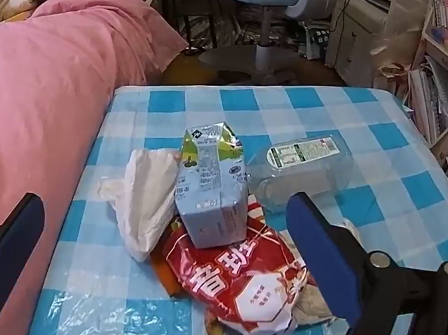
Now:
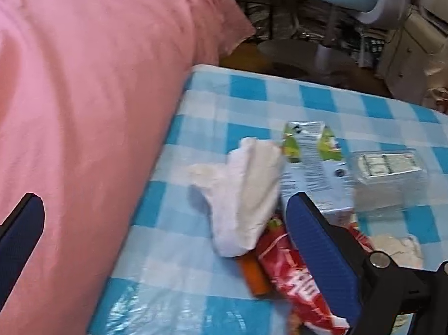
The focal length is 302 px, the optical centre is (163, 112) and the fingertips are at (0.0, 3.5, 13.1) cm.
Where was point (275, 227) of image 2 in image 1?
[176, 229]
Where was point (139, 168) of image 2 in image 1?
[60, 191]
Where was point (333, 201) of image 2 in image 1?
[219, 198]
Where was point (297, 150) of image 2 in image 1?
[195, 154]
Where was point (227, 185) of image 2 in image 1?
[124, 196]
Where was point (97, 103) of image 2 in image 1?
[20, 138]
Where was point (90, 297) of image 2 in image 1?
[25, 307]
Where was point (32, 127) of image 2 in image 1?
out of view
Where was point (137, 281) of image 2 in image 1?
[63, 290]
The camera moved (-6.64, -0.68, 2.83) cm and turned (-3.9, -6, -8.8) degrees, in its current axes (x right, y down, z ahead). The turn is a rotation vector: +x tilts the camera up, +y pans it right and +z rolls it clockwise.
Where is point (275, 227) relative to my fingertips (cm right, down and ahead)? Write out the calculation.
Match in image 1: (176, 229)
Lens distortion: too large to triangulate
Depth: about 21.4 cm
Right of the camera: about 8.8 cm
Down from the camera: about 9.2 cm
Offset = (right, down, depth) - fingertips = (8.8, 9.2, 21.4) - (0.0, 3.5, 13.1) = (8.8, 5.7, 8.3) cm
Between the fingers? no
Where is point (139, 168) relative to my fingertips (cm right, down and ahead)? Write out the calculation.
Match in image 1: (60, 191)
Lens distortion: too large to triangulate
Depth: about 29.9 cm
Right of the camera: about -2.4 cm
Down from the camera: about 5.7 cm
Offset = (right, down, depth) - fingertips = (-2.4, 5.7, 29.9) - (0.0, 3.5, 13.1) = (-2.4, 2.2, 16.8) cm
Between the fingers? no
